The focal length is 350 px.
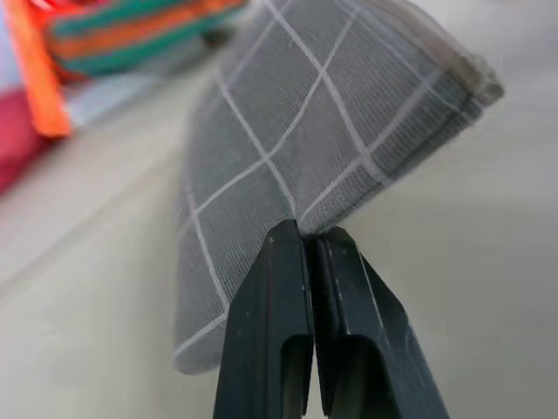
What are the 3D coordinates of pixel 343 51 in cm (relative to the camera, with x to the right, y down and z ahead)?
(1.8, -4.4, 9.3)

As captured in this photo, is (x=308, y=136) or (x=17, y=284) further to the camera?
(x=17, y=284)

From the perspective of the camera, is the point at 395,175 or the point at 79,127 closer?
the point at 395,175

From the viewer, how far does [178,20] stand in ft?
1.062

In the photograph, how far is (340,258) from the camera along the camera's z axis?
0.226ft

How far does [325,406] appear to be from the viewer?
6.5cm

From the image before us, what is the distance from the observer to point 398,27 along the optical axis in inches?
2.92

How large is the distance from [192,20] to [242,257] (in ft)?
1.005

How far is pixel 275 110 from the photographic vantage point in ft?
0.402

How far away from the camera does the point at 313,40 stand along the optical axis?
0.368 ft

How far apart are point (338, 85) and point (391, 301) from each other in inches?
2.26

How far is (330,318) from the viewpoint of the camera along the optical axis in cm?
6.3

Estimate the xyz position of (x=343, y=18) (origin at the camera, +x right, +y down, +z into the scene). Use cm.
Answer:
(1.9, -5.5, 9.7)

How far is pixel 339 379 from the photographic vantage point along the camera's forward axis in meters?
0.062

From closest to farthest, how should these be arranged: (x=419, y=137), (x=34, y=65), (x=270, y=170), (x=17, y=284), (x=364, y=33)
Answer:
1. (x=419, y=137)
2. (x=364, y=33)
3. (x=270, y=170)
4. (x=17, y=284)
5. (x=34, y=65)

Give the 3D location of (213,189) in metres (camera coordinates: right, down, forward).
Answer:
(-0.026, -0.008, 0.138)

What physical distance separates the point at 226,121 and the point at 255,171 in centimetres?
3.9

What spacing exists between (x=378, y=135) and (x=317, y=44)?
5.5 cm

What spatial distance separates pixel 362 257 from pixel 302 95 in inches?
2.46

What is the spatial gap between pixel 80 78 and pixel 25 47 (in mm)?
61

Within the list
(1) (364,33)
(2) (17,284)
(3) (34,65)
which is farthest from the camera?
(3) (34,65)

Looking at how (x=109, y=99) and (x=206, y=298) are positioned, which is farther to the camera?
(x=109, y=99)

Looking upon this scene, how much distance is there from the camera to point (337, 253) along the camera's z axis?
0.070 m
